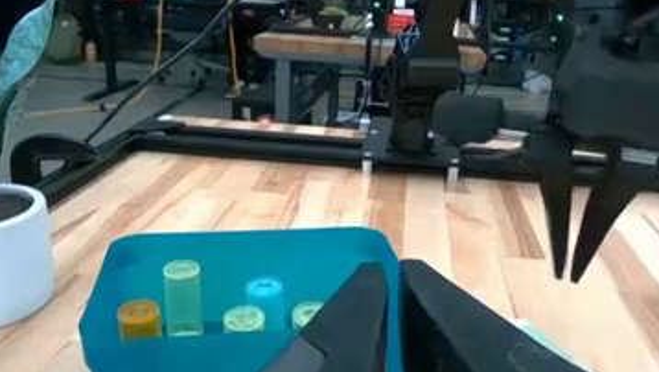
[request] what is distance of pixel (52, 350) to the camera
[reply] Depth: 0.393 metres.
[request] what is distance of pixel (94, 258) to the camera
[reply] Depth: 0.514 metres.
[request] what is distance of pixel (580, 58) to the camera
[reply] Depth: 0.318 metres.
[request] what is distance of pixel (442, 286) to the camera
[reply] Depth: 0.091 metres.
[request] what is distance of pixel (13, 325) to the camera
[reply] Depth: 0.418 metres.
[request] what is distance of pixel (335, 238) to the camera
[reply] Depth: 0.425 metres.
